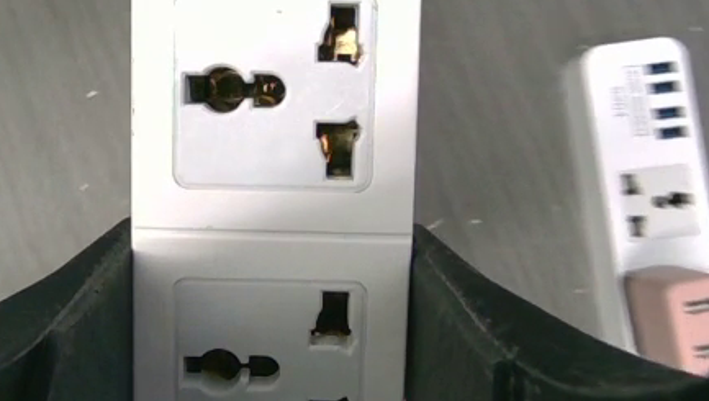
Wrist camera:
[INFO] depth of the point at (706,229): 34.7 cm.
[INFO] depth of the point at (387,146): 11.6 cm.
[INFO] depth of the point at (270,360): 12.3 cm.
[INFO] depth of the point at (456,193): 37.1 cm.
[INFO] depth of the point at (164,2): 11.0 cm.
[INFO] depth of the point at (637,69): 34.5 cm.
[INFO] sensor-to-point at (436,279) distance: 11.2 cm.
